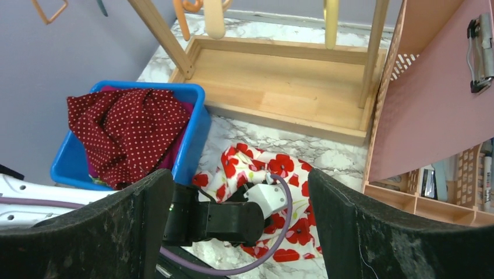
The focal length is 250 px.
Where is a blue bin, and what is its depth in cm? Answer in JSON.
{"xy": [69, 172], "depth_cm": 68.4}
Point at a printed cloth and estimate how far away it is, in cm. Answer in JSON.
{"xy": [127, 122], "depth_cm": 57.3}
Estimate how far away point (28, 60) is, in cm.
64.2
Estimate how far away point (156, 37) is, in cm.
65.9
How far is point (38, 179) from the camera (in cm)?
74.7
